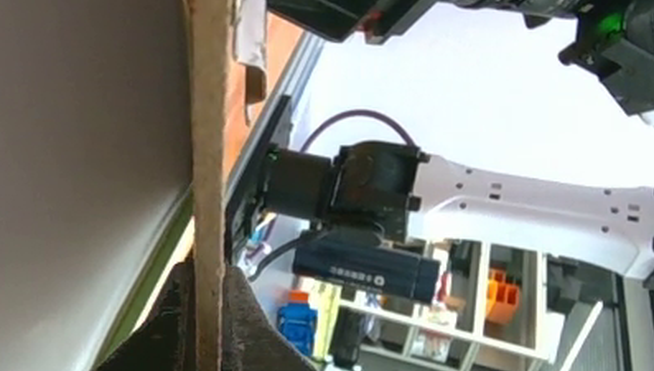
Is the surface at (172, 2) less than 74 cm out from the lens? Return a boolean.
Answer: true
Is the surface at (45, 127) less than 50 cm out from the lens? Return a boolean.
Answer: true
Is the surface at (66, 325) less than 64 cm out from the lens? Return a boolean.
Answer: true
Is the surface at (180, 352) less than 20 cm out from the lens? Return a boolean.
Answer: true
Is the surface at (264, 225) less than 48 cm out from the lens? Return a boolean.
Answer: false
Is the surface at (112, 251) less than 80 cm out from the lens? Return a boolean.
Answer: true
What is the distance between the surface at (172, 2) and the surface at (112, 251), measured point to point? (in cm)
Answer: approx. 13.7 cm
